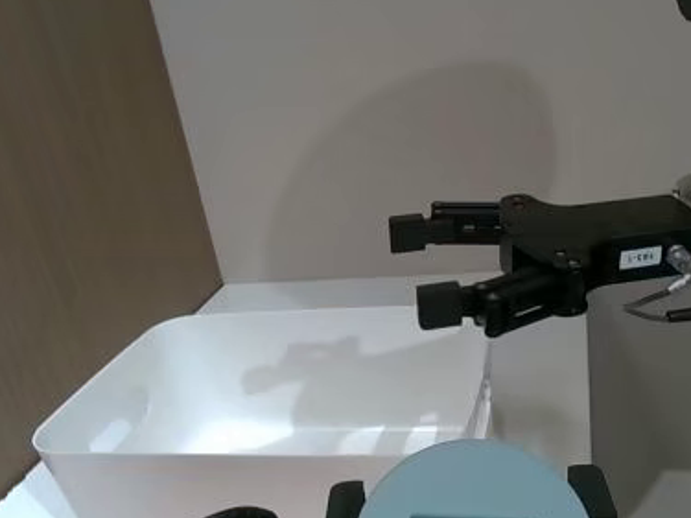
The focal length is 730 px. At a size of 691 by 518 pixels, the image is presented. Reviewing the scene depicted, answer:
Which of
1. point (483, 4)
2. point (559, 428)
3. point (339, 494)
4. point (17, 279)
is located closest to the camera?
point (339, 494)

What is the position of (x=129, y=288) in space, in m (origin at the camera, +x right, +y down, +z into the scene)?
(-0.235, 0.033, 0.837)

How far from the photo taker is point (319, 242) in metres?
0.955

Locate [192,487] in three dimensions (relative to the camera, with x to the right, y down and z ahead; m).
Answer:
(-0.094, 0.143, 0.467)

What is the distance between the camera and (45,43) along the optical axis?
2.400 ft

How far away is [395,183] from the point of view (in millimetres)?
898

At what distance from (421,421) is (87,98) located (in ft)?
1.558

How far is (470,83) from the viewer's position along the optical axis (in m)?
0.827

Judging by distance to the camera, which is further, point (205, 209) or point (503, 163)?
point (205, 209)

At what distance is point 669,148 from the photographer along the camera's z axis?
79.7 cm

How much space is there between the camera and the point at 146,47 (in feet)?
2.897

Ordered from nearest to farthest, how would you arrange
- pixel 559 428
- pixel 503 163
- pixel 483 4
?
pixel 559 428 < pixel 483 4 < pixel 503 163

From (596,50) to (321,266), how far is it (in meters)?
0.434

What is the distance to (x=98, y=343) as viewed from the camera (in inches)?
30.86

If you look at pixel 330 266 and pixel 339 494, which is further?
pixel 330 266

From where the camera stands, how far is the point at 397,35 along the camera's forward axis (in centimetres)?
82.8

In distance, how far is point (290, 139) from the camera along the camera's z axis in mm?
911

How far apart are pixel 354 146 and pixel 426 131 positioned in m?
0.091

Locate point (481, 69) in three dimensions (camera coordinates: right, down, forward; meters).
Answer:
(0.156, -0.217, 0.817)

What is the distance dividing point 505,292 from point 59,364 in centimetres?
55.4

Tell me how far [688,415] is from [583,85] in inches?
18.50

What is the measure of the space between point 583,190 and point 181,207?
49.5cm

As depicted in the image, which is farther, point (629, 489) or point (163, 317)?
point (629, 489)
